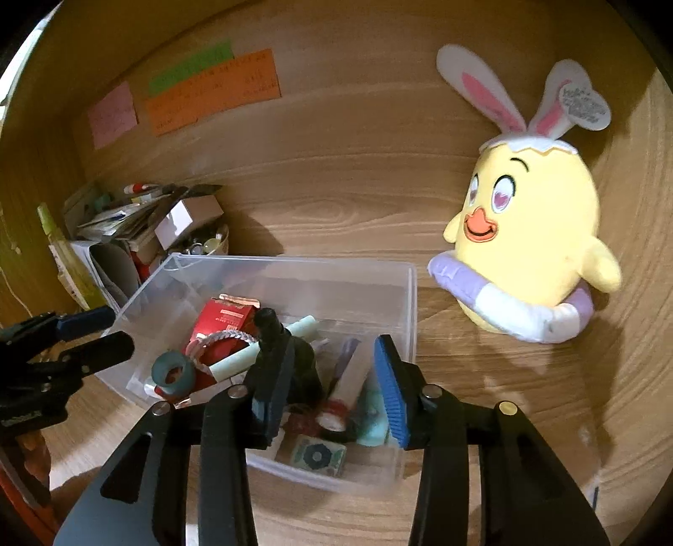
Prompt: what is distance between the spot at (x=436, y=83) and the spot at (x=327, y=423)
In centimetres, please.
Response: 31.6 centimeters.

Prompt: quick q: the spot at (x=137, y=408) farther from cam than the spot at (x=399, y=497)?
Response: Yes.

Prompt: Work out how far the spot at (x=406, y=94) is from the camera's viewpoint. In centimetres, please.
Response: 20.9 centimeters.

Prompt: the spot at (x=436, y=83) vs the spot at (x=327, y=423), which is further away
Response: The spot at (x=436, y=83).

Prompt: Do you think the spot at (x=497, y=203) or the spot at (x=314, y=264) is closer to the camera?
Response: The spot at (x=497, y=203).

